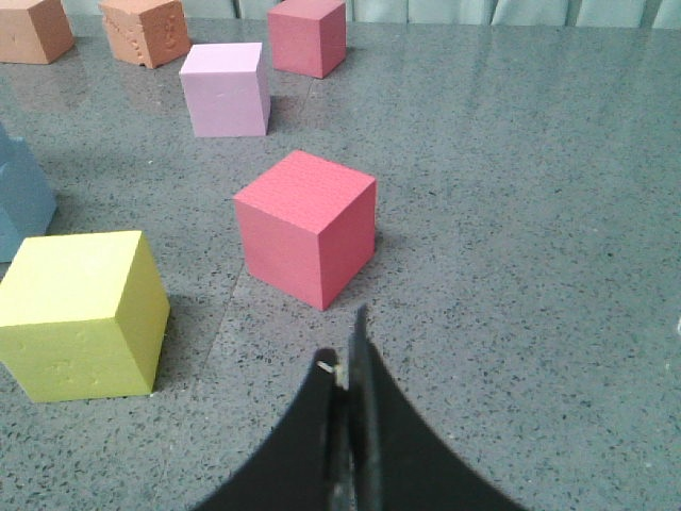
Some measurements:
sensor-to-textured purple cube distance (cm): 42.9
object width the textured purple cube (cm): 7.0
